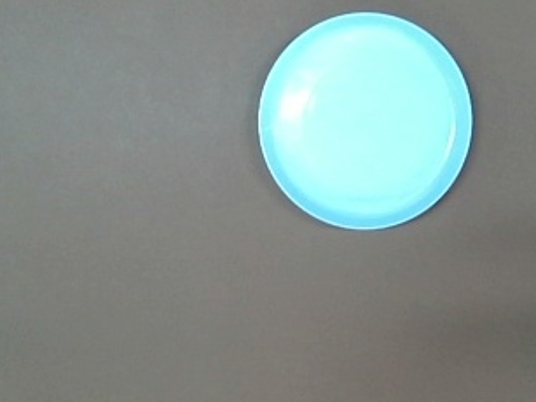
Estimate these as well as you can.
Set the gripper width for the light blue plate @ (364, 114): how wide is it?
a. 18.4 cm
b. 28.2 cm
a
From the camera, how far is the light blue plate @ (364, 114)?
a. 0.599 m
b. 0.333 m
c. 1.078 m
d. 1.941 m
a
